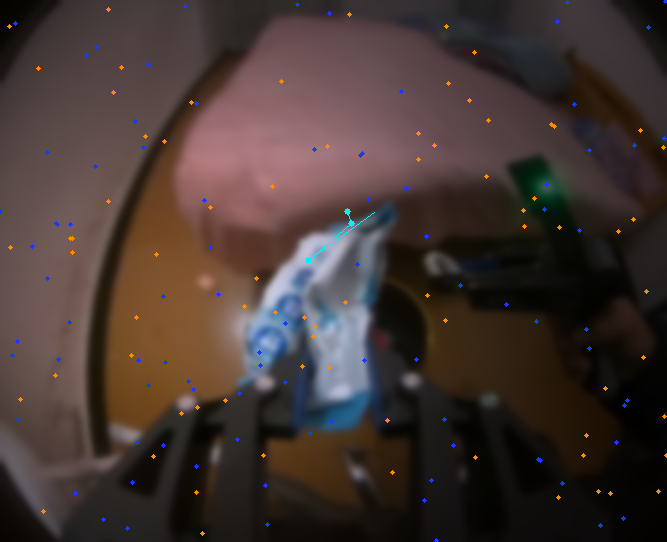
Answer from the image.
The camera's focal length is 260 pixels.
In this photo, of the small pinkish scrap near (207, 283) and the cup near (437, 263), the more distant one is the small pinkish scrap.
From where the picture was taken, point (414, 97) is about 618 millimetres away.
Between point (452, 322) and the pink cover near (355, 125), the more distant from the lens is point (452, 322).
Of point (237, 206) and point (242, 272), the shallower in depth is point (237, 206).
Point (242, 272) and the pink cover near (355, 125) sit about 408 millimetres from each other.
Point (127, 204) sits 780 millimetres from the camera.
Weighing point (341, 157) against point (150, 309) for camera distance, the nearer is point (341, 157).
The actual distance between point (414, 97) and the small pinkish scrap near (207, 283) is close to 860 millimetres.
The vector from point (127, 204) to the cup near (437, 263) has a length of 1132 millimetres.
